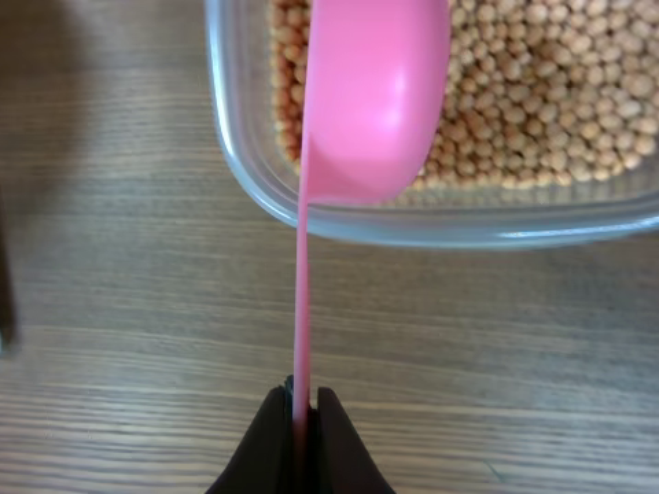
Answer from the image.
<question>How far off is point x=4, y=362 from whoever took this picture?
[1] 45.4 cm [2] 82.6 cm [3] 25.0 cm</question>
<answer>[3]</answer>
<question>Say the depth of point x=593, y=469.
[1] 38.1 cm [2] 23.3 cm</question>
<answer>[2]</answer>
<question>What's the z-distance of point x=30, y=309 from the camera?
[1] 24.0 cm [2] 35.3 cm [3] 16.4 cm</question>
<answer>[1]</answer>
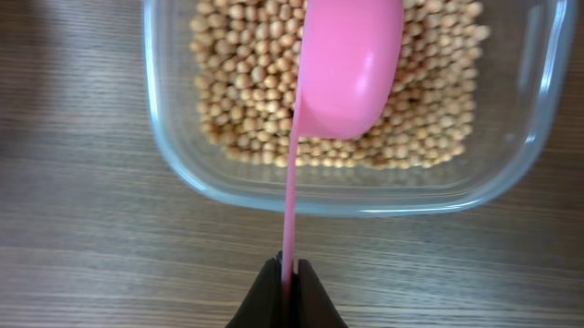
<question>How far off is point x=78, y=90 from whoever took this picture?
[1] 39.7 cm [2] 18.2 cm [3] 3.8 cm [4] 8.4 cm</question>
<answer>[2]</answer>
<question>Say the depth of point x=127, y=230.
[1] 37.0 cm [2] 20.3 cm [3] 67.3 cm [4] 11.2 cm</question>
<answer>[2]</answer>
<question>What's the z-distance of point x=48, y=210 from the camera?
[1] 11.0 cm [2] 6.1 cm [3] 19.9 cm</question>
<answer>[3]</answer>
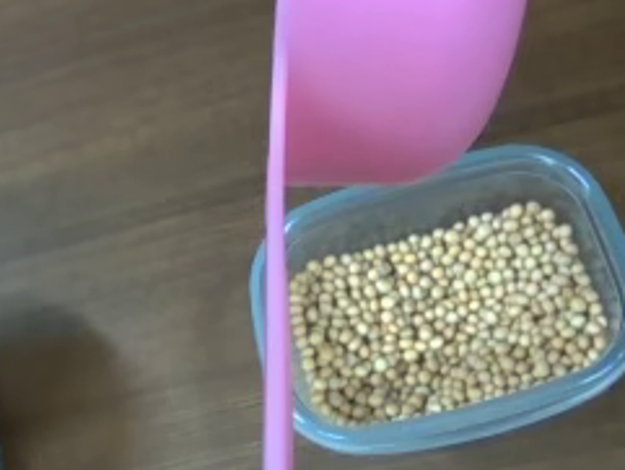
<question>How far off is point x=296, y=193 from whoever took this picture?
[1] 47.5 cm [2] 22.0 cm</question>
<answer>[1]</answer>
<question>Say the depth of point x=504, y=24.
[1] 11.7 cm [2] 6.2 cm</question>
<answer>[1]</answer>
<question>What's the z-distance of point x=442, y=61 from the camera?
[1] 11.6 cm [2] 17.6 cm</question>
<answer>[1]</answer>
